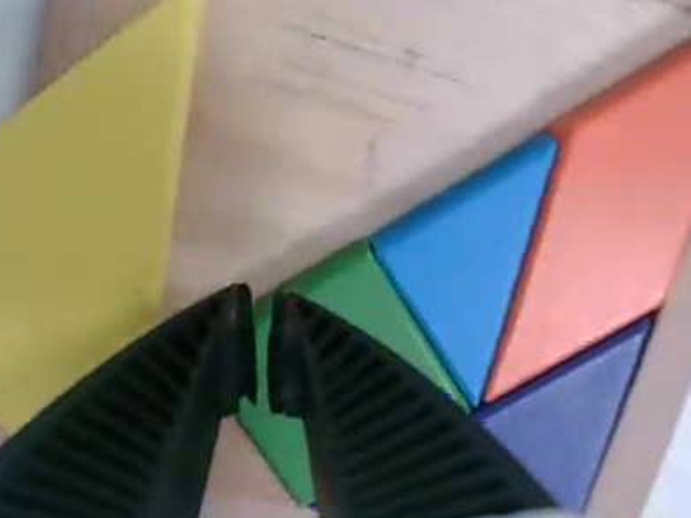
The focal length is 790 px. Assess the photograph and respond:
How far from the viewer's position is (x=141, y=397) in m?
0.099

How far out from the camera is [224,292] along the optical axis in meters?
0.119

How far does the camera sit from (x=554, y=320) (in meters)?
0.140

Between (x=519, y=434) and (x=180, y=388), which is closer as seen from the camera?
(x=180, y=388)

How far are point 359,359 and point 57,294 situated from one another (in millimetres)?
54

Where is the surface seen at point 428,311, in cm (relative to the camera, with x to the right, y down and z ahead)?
(1.4, 0.9, 13.8)

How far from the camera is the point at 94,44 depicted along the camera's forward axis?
0.124m

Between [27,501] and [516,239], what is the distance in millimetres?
85

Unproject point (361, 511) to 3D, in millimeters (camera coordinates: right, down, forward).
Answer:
(2, 26, 85)

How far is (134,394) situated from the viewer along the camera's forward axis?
3.91 inches

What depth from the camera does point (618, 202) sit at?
0.134 m

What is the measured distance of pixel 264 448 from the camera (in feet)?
0.469

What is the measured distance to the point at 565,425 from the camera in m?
0.145

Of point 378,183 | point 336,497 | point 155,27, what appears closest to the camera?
point 336,497

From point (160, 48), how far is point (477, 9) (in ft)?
0.172

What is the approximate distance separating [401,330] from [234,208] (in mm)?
36

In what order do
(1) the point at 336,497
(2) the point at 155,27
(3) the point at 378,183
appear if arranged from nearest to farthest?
(1) the point at 336,497
(2) the point at 155,27
(3) the point at 378,183

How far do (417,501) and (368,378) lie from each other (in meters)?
0.021

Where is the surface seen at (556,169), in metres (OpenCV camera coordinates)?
(0.035, -0.015, 0.132)

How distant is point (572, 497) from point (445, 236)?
5.5cm

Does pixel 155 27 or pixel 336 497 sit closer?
pixel 336 497

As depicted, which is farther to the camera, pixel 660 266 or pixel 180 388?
pixel 660 266

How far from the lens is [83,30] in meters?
0.124
